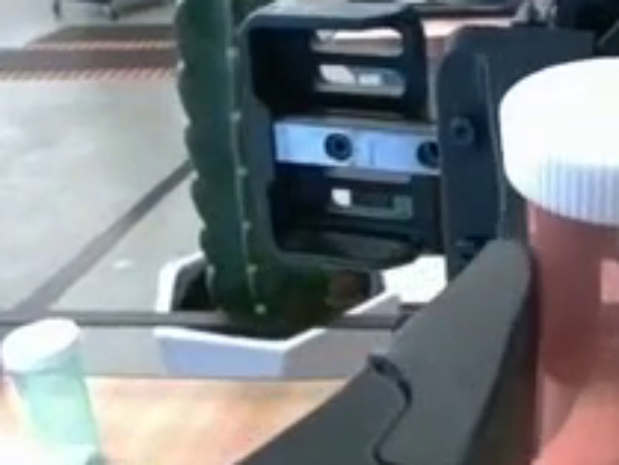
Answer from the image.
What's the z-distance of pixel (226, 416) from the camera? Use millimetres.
437 millimeters

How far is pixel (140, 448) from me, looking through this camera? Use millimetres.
429 millimeters

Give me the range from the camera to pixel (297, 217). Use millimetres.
229 millimeters

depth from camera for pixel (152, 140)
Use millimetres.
3929 millimeters

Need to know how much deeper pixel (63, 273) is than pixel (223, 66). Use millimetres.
2475 millimeters

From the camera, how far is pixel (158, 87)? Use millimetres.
4574 millimeters

